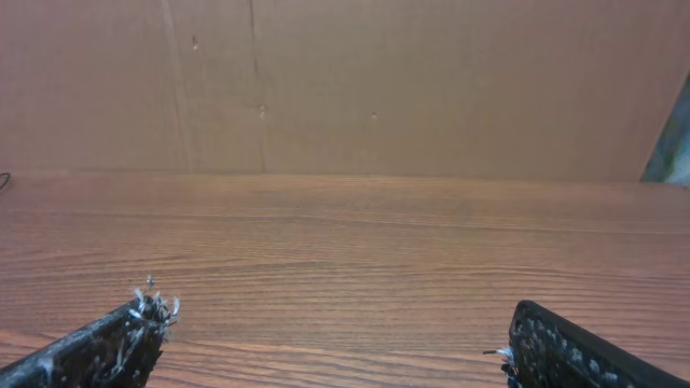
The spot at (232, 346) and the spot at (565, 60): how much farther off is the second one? About 23.7 cm.
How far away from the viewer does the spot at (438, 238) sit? About 45.7 cm.
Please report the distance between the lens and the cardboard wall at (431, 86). About 57.2 cm.
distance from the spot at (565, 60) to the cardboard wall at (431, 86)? About 20.7 cm.
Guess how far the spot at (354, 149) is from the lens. About 62.5 cm.
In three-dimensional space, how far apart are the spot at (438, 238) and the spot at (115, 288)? About 38.0 cm.
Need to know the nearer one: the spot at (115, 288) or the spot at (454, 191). The spot at (115, 288).
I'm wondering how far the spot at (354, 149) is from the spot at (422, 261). About 27.4 cm.
